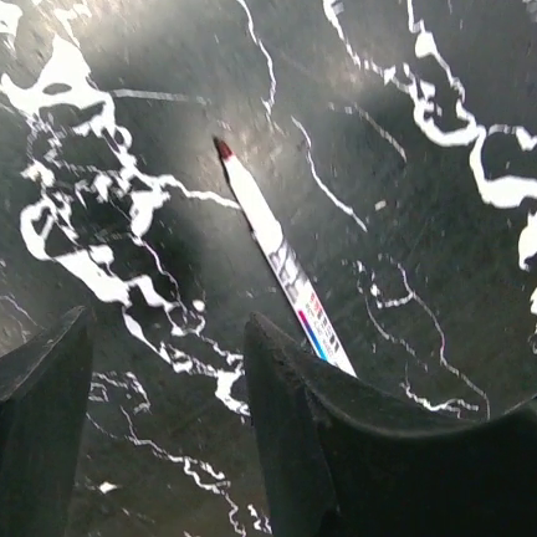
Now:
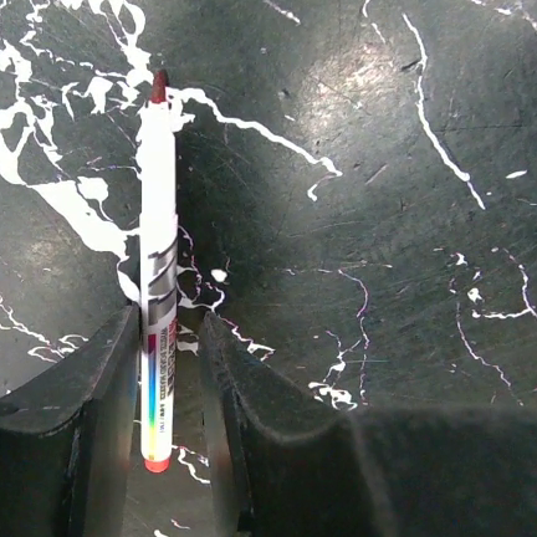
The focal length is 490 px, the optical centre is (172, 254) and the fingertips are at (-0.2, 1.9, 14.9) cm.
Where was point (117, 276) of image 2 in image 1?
[123, 319]
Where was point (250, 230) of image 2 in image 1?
[216, 268]
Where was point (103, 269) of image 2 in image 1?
[113, 315]
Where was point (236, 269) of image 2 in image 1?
[210, 298]
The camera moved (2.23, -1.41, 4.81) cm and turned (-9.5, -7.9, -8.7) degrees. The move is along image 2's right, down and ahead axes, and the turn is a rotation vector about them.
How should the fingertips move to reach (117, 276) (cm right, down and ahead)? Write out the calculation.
Same point in image 1: (123, 319)
Lens distortion: small
Without the rotation = (123, 319) rotated by (9.5, 7.9, 8.7) degrees = (188, 234)
Disparity in x = 188 - 117 = 71 px
Pixels from centre = 188 - 172 = 16 px
Depth = (focal length * move right - pixels from centre * move ahead) / disparity = (490 * 2.23 - 16 * 4.81) / 71 = (1092.7 - 76.96) / 71 = 1015.74 / 71 = 14.3 cm
Right of the camera = (x - centre x) * depth / focal length = (117 - 172) * 14.3 / 490 = -1.6 cm
Down from the camera = (y - centre y) * depth / focal length = (276 - 254) * 14.3 / 490 = 0.6 cm
From the fingertips = (right, down, depth) - fingertips = (-1.6, 0.6, 14.3) - (-0.2, 1.9, 14.9) = (-1.4, -1.3, -0.6) cm
Between the fingers? maybe
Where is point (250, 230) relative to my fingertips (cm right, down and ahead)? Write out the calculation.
Same point in image 1: (216, 268)
Lens distortion: small
Without the rotation = (216, 268) rotated by (9.5, 7.9, 8.7) degrees = (289, 198)
Disparity in x = 289 - 250 = 39 px
Pixels from centre = 289 - 172 = 117 px
Depth = (focal length * move right - pixels from centre * move ahead) / disparity = (490 * 2.23 - 117 * 4.81) / 39 = (1092.7 - 562.77) / 39 = 529.93 / 39 = 13.6 cm
Right of the camera = (x - centre x) * depth / focal length = (250 - 172) * 13.6 / 490 = 2.2 cm
Down from the camera = (y - centre y) * depth / focal length = (230 - 254) * 13.6 / 490 = -0.7 cm
From the fingertips = (right, down, depth) - fingertips = (2.2, -0.7, 13.6) - (-0.2, 1.9, 14.9) = (2.4, -2.6, -1.3) cm
Between the fingers? no
